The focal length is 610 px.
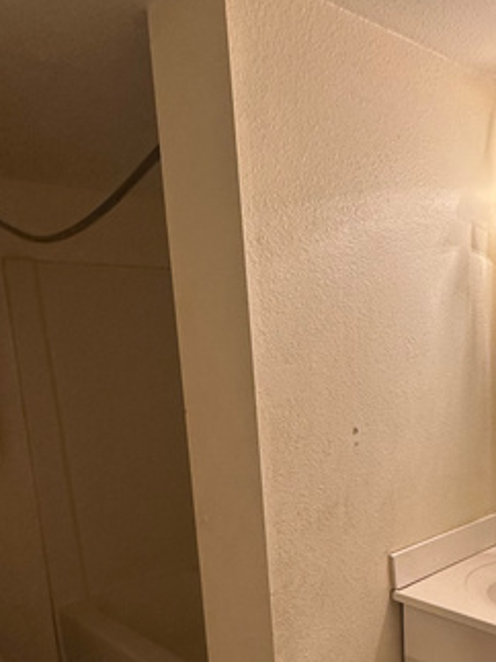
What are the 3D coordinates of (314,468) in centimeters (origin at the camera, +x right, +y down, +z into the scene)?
(15, 31, 132)

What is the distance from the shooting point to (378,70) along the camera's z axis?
153 centimetres

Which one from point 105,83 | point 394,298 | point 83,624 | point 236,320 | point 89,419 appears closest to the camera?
point 236,320

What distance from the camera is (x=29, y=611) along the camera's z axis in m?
2.61

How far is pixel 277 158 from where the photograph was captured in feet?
4.33

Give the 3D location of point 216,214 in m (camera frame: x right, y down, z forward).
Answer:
(-0.04, -0.21, 1.32)

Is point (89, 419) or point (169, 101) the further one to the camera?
point (89, 419)

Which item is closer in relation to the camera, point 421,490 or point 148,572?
point 421,490

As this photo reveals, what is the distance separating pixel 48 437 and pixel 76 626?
2.60ft

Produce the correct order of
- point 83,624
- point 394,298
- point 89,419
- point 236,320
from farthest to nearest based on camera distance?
point 89,419, point 83,624, point 394,298, point 236,320

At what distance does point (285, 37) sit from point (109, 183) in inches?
61.9

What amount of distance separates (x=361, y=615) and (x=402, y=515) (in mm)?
280

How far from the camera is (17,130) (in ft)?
7.30

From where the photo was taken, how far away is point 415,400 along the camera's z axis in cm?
154

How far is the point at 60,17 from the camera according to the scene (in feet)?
5.13

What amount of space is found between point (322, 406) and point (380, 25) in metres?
0.88

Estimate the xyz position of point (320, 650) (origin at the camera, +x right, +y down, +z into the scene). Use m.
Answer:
(0.17, 0.74, 1.29)

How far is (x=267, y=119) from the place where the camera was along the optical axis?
132 centimetres

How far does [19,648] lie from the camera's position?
2566 mm

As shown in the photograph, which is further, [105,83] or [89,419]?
[89,419]

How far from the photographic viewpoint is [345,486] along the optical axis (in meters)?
1.38

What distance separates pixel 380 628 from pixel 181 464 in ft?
5.96

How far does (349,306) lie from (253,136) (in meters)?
0.39
